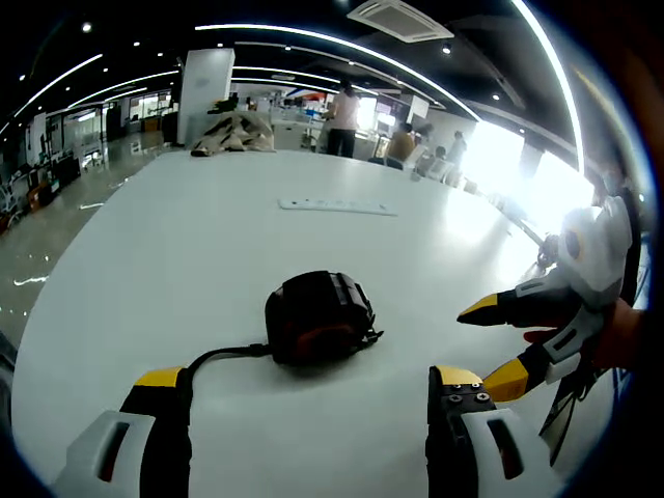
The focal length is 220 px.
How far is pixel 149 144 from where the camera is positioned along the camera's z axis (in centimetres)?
353.8

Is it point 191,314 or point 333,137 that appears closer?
point 191,314

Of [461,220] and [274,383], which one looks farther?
[461,220]

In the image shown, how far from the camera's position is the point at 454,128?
173.83 inches

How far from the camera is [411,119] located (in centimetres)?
318.9

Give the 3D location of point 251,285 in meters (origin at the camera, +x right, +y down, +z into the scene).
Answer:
(-0.080, 0.027, 0.254)

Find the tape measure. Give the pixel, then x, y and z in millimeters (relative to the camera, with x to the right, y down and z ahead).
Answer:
(316, 316), at (-1, 36, 146)

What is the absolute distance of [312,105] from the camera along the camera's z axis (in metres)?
5.056

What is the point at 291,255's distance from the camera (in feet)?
1.028

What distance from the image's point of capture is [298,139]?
9.111ft

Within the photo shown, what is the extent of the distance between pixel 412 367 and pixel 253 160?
741 millimetres

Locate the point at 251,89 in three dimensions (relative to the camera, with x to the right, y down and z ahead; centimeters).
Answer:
(-191.3, -493.8, 462.4)

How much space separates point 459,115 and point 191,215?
23.143 ft

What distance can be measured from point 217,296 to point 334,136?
2929 mm

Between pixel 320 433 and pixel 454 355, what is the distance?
19.1 cm

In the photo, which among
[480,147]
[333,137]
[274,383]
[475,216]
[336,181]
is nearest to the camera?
[274,383]

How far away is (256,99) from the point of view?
4.441m

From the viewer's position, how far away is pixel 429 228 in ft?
1.675
